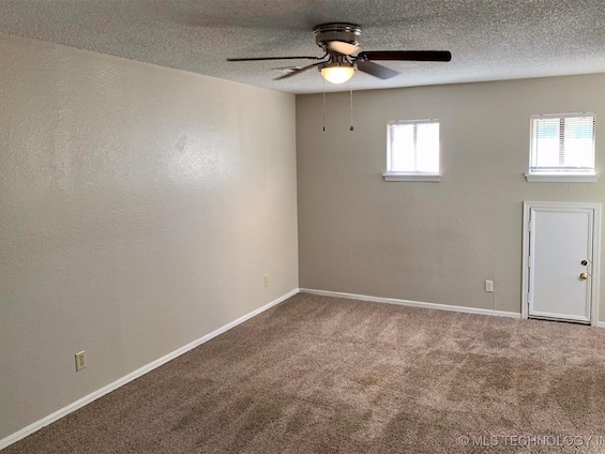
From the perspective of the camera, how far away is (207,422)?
11.2ft

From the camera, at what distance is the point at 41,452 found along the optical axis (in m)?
3.13

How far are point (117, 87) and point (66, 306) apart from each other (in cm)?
157

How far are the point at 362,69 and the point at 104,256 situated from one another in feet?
7.16

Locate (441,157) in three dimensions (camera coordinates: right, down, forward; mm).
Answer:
(1452, -720, 5624)

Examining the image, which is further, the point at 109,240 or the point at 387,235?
the point at 387,235

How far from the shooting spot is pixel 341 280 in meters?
6.33

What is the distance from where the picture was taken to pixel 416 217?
583 cm

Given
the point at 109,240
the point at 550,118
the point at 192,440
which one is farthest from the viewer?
the point at 550,118

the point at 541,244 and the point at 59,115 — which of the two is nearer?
the point at 59,115

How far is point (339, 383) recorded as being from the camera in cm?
393

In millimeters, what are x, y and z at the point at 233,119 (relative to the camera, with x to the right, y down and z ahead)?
(-657, -1032, 5202)

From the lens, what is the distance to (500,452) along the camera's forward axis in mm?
2988

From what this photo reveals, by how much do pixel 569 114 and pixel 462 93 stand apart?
1017 millimetres

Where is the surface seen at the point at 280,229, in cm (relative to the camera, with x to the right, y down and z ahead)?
(-25, 3, 615)

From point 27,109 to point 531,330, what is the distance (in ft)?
14.8

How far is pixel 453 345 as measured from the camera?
15.4 ft

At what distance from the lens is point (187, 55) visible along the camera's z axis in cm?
381

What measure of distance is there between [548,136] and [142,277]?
394 centimetres

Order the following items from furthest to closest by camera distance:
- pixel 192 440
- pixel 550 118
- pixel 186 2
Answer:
pixel 550 118 > pixel 192 440 > pixel 186 2

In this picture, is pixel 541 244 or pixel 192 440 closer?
pixel 192 440

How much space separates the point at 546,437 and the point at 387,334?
200 cm

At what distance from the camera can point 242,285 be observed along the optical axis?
18.0ft
